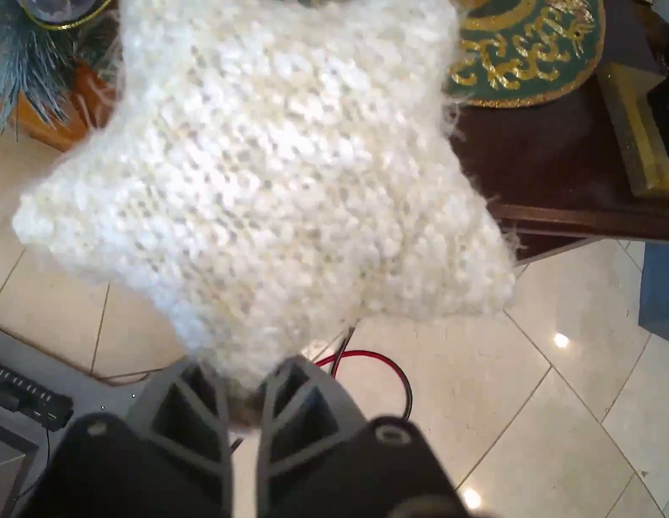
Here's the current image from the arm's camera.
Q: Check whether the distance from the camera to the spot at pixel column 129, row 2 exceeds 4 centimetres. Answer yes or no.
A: Yes.
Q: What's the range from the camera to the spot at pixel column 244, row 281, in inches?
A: Close to 3.1 inches.
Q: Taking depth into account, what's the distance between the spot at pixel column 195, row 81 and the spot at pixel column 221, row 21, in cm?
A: My estimate is 1.4 centimetres.
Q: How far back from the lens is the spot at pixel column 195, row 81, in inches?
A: Maybe 2.8 inches.
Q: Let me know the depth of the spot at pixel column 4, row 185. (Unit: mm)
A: The spot at pixel column 4, row 185 sits about 761 millimetres away.
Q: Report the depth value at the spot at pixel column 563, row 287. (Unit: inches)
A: It's 41.2 inches away.
